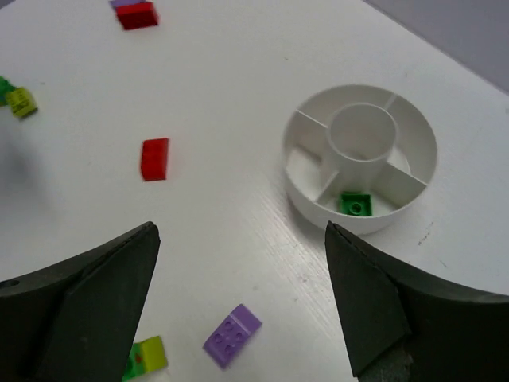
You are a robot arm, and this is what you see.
Q1. Is the gripper more to the left than the purple lego at pixel x=223, y=345 is? Yes or no?
A1. no

Q2. Along the gripper's pointing direction, would the green brick at pixel x=354, y=204 lie beyond a 20 cm advance? Yes or no?
A2. no

Q3. if the hand moves 10 cm straight ahead, does it still fall short of the red lego at pixel x=154, y=150
Yes or no?
A3. yes

